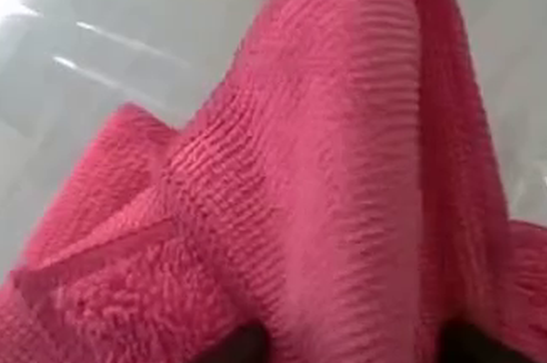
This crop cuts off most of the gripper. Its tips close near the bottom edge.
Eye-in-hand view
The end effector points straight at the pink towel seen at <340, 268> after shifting 5 millimeters to the left and 26 millimeters up.
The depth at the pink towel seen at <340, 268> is 82 millimeters.
